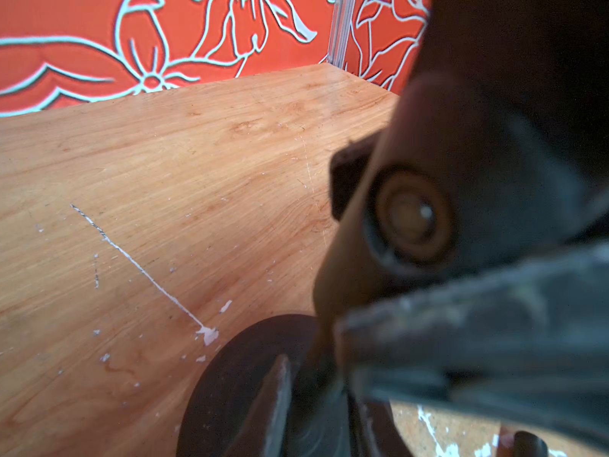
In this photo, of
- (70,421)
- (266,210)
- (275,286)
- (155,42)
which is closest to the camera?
(70,421)

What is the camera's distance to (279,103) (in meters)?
0.43

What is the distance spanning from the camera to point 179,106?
0.38 meters

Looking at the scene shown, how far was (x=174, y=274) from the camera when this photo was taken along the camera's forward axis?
0.20 meters

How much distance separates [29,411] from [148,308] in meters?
0.07

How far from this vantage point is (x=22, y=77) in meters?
0.30

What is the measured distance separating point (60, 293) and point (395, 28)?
0.71 m

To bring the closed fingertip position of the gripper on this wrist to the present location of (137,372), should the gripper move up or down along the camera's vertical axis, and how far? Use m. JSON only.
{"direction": "down", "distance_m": 0.031}

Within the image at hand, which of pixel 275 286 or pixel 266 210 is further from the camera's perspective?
pixel 266 210

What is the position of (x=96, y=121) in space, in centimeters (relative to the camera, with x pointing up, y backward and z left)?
(12.4, -32.7, 25.7)

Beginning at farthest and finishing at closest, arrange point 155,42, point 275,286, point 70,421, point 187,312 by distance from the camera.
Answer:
1. point 155,42
2. point 275,286
3. point 187,312
4. point 70,421

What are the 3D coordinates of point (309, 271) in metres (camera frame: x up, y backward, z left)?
(-0.034, -0.216, -0.005)

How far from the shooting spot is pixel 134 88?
0.40 m

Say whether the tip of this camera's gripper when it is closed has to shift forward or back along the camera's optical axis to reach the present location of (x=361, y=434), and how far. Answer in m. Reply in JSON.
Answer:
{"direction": "back", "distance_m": 0.032}

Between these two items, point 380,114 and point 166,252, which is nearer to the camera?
point 166,252

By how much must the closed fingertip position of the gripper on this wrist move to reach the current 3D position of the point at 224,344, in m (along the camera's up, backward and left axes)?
(-0.023, -0.075, 0.056)

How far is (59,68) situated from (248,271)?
1.140 feet

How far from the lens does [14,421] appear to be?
139 millimetres

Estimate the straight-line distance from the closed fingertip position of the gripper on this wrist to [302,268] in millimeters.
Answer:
123

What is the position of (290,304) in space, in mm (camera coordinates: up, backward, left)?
(-53, -195, 10)

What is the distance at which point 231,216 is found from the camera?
249 mm

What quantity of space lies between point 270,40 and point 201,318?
0.55 meters

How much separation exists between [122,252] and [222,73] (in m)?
0.41

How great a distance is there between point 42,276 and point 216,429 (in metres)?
0.16

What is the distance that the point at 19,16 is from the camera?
278mm

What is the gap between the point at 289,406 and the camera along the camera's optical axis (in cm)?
8.4

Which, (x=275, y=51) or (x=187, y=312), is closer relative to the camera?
(x=187, y=312)
